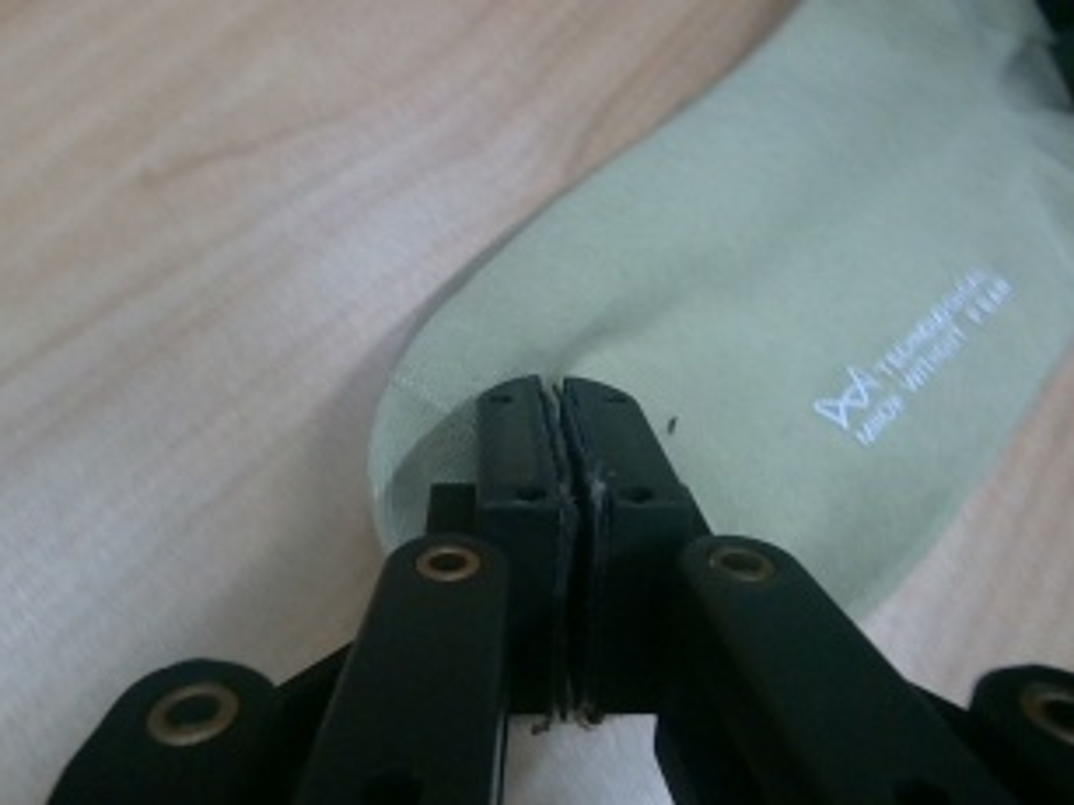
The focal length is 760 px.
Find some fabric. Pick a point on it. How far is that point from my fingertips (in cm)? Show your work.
Where the fingertips would meet: pixel (544, 471), depth ~ 11.4 cm
Fabric: pixel (827, 271), depth ~ 12.0 cm
Forward = object depth - fingertip depth = 12.0 - 11.4 = 0.6 cm
Right of the fingertips ~ 4.5 cm
Down from the fingertips ~ -3.1 cm
Total distance = sqrt(forward**2 + right**2 + down**2) = sqrt(0.6**2 + 4.5**2 + (-3.1)**2) = 5.5 cm
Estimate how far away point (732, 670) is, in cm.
6.0
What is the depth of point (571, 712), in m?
0.083
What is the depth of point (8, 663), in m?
0.097
